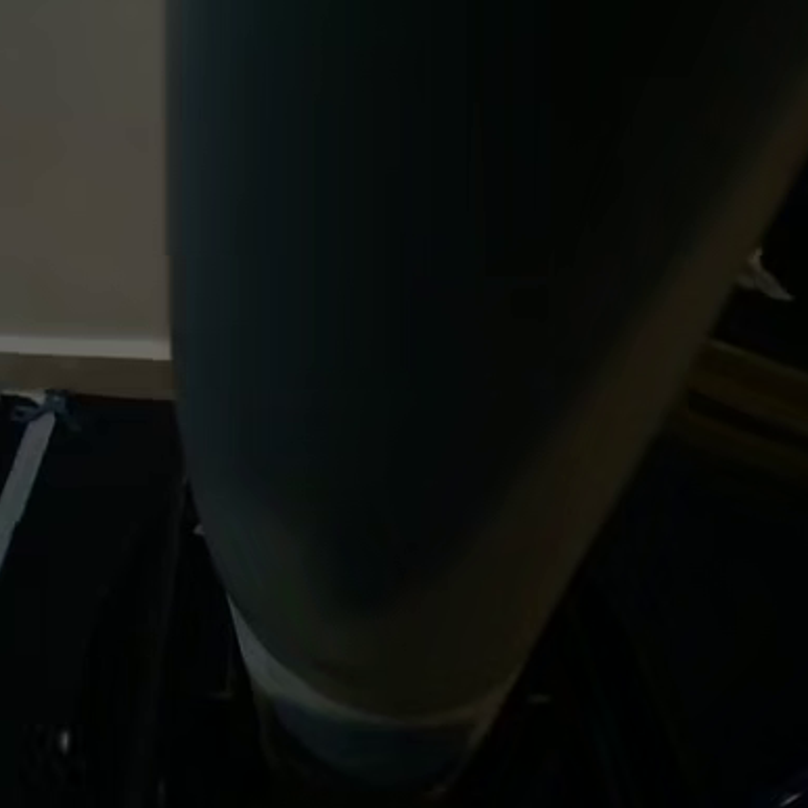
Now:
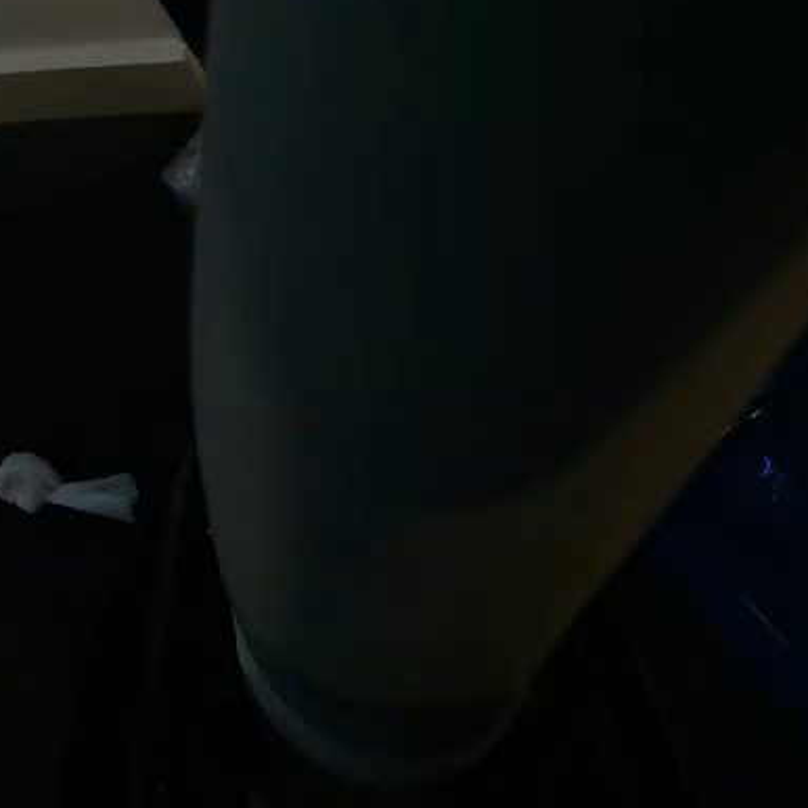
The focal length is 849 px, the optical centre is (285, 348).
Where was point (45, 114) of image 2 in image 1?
[168, 394]
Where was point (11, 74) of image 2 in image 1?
[150, 359]
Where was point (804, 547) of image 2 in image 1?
out of view
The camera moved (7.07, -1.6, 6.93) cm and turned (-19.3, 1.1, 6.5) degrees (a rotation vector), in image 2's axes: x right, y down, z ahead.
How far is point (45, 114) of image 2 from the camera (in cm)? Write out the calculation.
Match in image 1: (168, 394)
Lens distortion: small
Corrected for the turn = (168, 394) rotated by (19.3, -1.1, -6.5) degrees = (136, 117)
Shift in x = 136 - 45 = 91 px
Pixels from centre = 136 - 285 = -149 px
Depth = (focal length * move right - pixels from centre * move ahead) / shift = (849 * 7.07 - (-149) * 6.93) / 91 = (6002.43 - (-1032.57)) / 91 = 7035 / 91 = 77.3 cm
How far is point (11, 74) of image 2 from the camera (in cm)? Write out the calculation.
Match in image 1: (150, 359)
Lens distortion: small
Corrected for the turn = (150, 359) rotated by (19.3, -1.1, -6.5) degrees = (111, 81)
Shift in x = 111 - 11 = 100 px
Pixels from centre = 111 - 285 = -174 px
Depth = (focal length * move right - pixels from centre * move ahead) / shift = (849 * 7.07 - (-174) * 6.93) / 100 = (6002.43 - (-1205.82)) / 100 = 7208.25 / 100 = 72.1 cm
